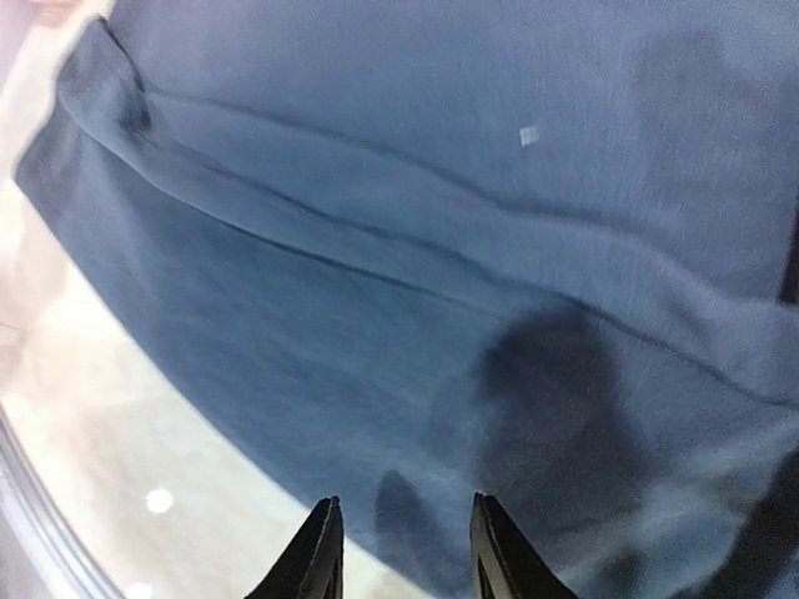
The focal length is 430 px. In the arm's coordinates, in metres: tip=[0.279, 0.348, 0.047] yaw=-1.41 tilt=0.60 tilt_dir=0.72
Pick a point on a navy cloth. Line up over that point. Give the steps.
Navy cloth: at (445, 252)
Going straight down, the gripper lands at: (445, 469)
Error right in the picture ~ 0.002 m
Error up in the picture ~ 0.068 m
Picture right, in the arm's axes = (cos(yaw), sin(yaw)) = (cos(-1.41), sin(-1.41)) = (0.160, -0.987)
Picture up, in the arm's axes = (-sin(yaw), cos(yaw)) = (0.987, 0.160)
Move = error right * picture right + error up * picture up = 0.002 * (0.160, -0.987) + 0.068 * (0.987, 0.160) = (0.067, 0.009) m
Goal = tip + move = (0.279, 0.348) + (0.067, 0.009) = (0.346, 0.357) m
Distance to move = sqrt(0.067**2 + 0.009**2) = 0.068 m
Lined up to begin with (within 0.02 m)? 0.068 >= 0.02, so no
